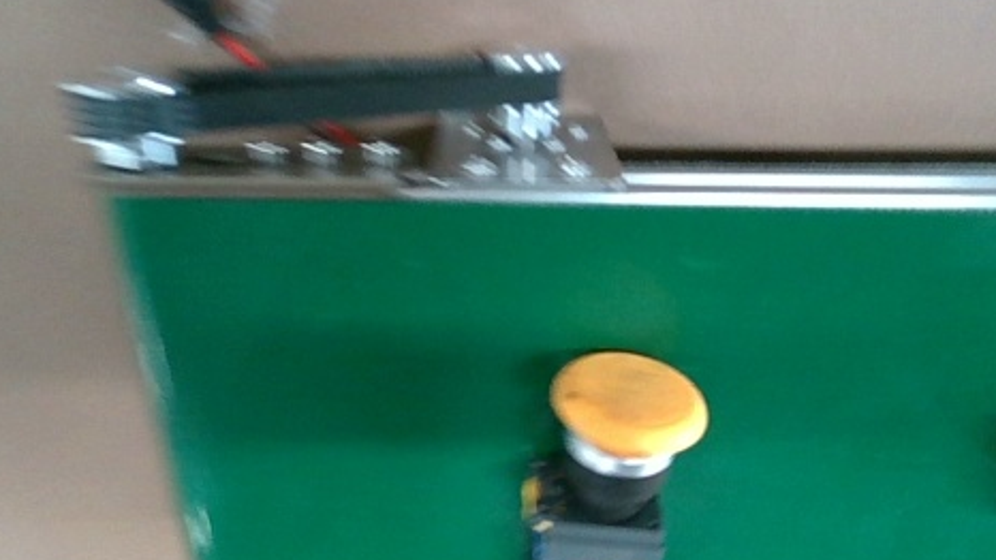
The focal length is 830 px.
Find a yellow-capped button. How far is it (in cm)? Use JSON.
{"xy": [627, 405], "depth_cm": 21.6}
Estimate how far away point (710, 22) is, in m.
0.248
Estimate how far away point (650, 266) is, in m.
0.212
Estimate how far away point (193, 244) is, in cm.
21.4
